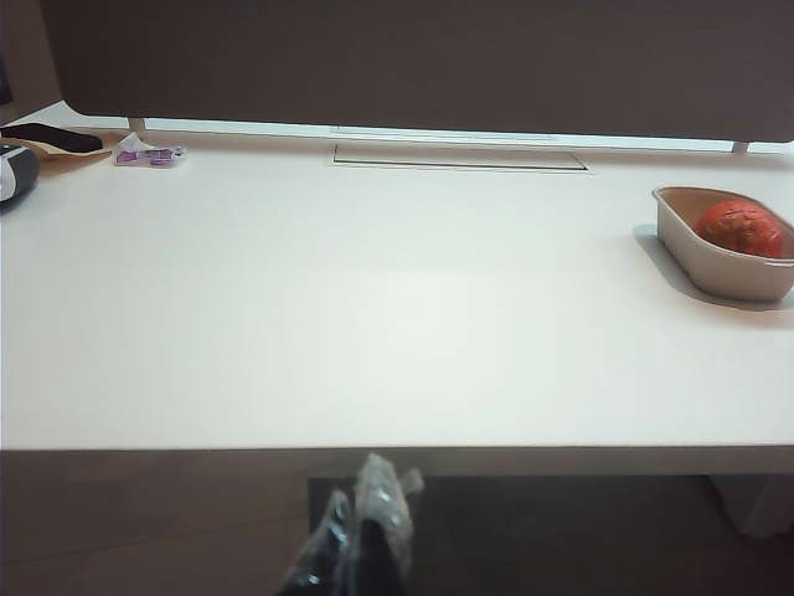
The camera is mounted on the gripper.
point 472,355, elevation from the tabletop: 0 cm.
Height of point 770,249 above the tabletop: 5 cm.
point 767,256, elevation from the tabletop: 5 cm.
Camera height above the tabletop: 23 cm.
